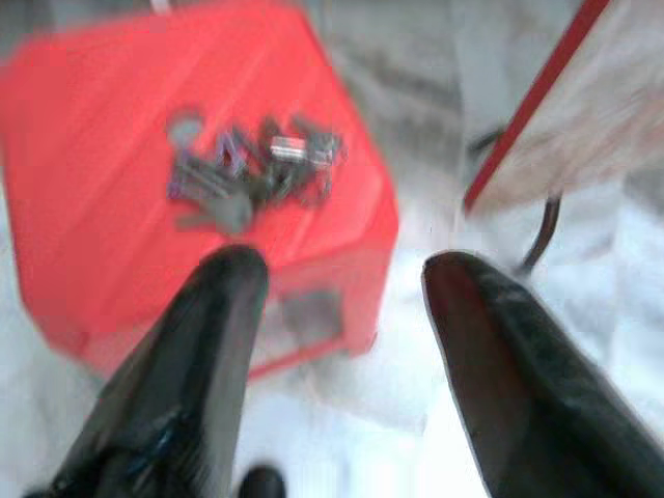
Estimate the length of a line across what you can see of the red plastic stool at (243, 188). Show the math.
Real span ≈ 26.7 cm
Edge pixels: (12, 223), (385, 168)
Span in pixels = √((385 - 12)² + (223 - 168)²) = 377 px
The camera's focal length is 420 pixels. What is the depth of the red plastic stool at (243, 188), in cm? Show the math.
Distance from the camera = focal length · real span / span in pixels = 420 · 26.7 / 377 = 29.7 cm
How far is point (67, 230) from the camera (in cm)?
28.7
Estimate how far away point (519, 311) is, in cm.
6.6
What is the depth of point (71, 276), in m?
0.28
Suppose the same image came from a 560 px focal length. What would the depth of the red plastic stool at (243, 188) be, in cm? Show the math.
Distance from the camera = focal length · real span / span in pixels = 560 · 26.7 / 377 = 39.7 cm
